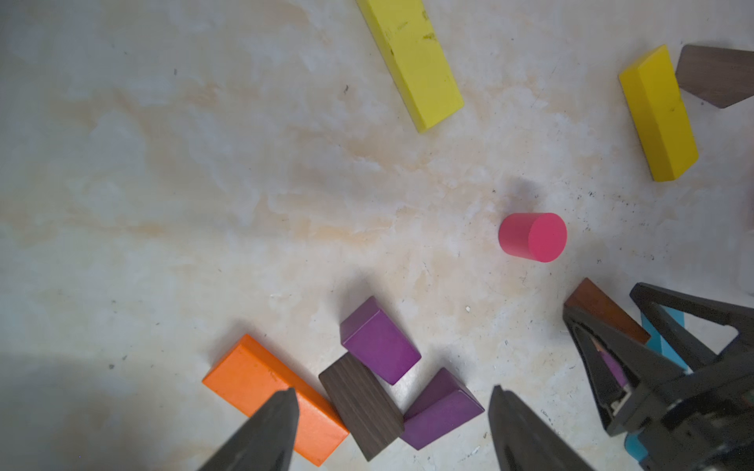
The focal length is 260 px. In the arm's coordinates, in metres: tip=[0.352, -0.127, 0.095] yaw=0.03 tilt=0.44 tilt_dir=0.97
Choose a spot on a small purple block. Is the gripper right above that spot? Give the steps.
Small purple block: pixel (373, 337)
Where the gripper would land: (358, 329)
Error right in the image ≈ 0.010 m
Error up in the image ≈ -0.006 m
Image right, in the arm's axes = (cos(yaw), sin(yaw)) = (cos(0.03), sin(0.03)) = (1.000, 0.030)
Image up, in the arm's axes = (-sin(yaw), cos(yaw)) = (-0.030, 1.000)
Move = error right × image right + error up × image up = 0.010 × (1.000, 0.030) + (-0.006) × (-0.030, 1.000) = (0.010, -0.006) m
New position = tip + move = (0.352, -0.127) + (0.010, -0.006) = (0.362, -0.133) m
Distance to move = √(0.010² + (-0.006)²) = 0.012 m
Lined up (within 0.02 m)? 0.012 < 0.02, so yes
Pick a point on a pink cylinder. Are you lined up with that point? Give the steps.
Pink cylinder: pixel (532, 234)
Where the gripper would land: (358, 329)
Error right in the image ≈ 0.111 m
Error up in the image ≈ 0.050 m
Image right, in the arm's axes = (cos(yaw), sin(yaw)) = (cos(0.03), sin(0.03)) = (1.000, 0.030)
Image up, in the arm's axes = (-sin(yaw), cos(yaw)) = (-0.030, 1.000)
Move = error right × image right + error up × image up = 0.111 × (1.000, 0.030) + 0.050 × (-0.030, 1.000) = (0.110, 0.053) m
New position = tip + move = (0.352, -0.127) + (0.110, 0.053) = (0.462, -0.074) m
Distance to move = √(0.110² + 0.053²) = 0.122 m
Lined up (within 0.02 m)? 0.122 ≥ 0.02, so no
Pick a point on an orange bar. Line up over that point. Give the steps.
Orange bar: pixel (247, 376)
Where the gripper would land: (358, 329)
Error right in the image ≈ -0.063 m
Error up in the image ≈ -0.024 m
Image right, in the arm's axes = (cos(yaw), sin(yaw)) = (cos(0.03), sin(0.03)) = (1.000, 0.030)
Image up, in the arm's axes = (-sin(yaw), cos(yaw)) = (-0.030, 1.000)
Move = error right × image right + error up × image up = -0.063 × (1.000, 0.030) + (-0.024) × (-0.030, 1.000) = (-0.062, -0.026) m
New position = tip + move = (0.352, -0.127) + (-0.062, -0.026) = (0.290, -0.153) m
Distance to move = √((-0.062)² + (-0.026)²) = 0.067 m
Lined up to begin with (within 0.02 m)? 0.067 ≥ 0.02, so no
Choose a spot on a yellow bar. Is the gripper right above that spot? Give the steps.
Yellow bar: pixel (399, 23)
Where the gripper would land: (358, 329)
Error right in the image ≈ 0.027 m
Error up in the image ≈ 0.160 m
Image right, in the arm's axes = (cos(yaw), sin(yaw)) = (cos(0.03), sin(0.03)) = (1.000, 0.030)
Image up, in the arm's axes = (-sin(yaw), cos(yaw)) = (-0.030, 1.000)
Move = error right × image right + error up × image up = 0.027 × (1.000, 0.030) + 0.160 × (-0.030, 1.000) = (0.022, 0.161) m
New position = tip + move = (0.352, -0.127) + (0.022, 0.161) = (0.374, 0.034) m
Distance to move = √(0.022² + 0.161²) = 0.162 m
Lined up (within 0.02 m)? 0.162 ≥ 0.02, so no
